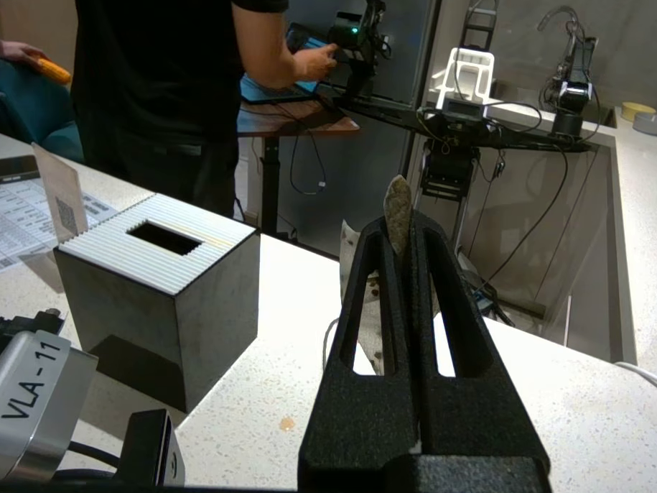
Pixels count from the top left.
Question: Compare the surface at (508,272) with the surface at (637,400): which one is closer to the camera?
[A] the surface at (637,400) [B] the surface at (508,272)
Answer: A

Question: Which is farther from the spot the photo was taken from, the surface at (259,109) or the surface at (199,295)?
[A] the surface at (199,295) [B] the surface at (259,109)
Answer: B

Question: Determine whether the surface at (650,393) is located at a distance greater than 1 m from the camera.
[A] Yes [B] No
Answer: B

